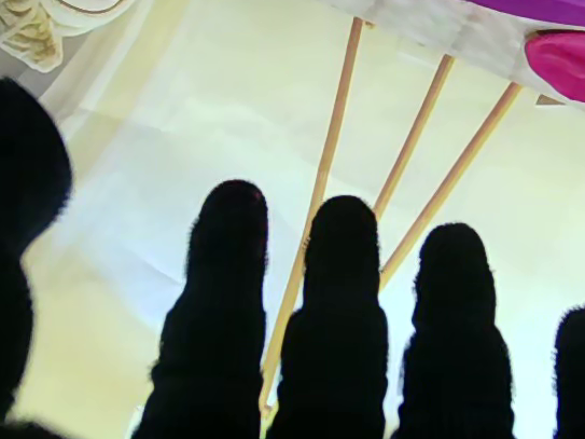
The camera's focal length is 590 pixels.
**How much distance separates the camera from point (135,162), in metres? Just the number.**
0.624

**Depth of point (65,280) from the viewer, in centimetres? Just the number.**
58.6

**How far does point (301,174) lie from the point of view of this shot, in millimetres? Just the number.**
588

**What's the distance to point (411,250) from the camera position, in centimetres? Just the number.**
54.5

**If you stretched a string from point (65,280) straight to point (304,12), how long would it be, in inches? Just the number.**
14.1

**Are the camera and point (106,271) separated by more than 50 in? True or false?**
False

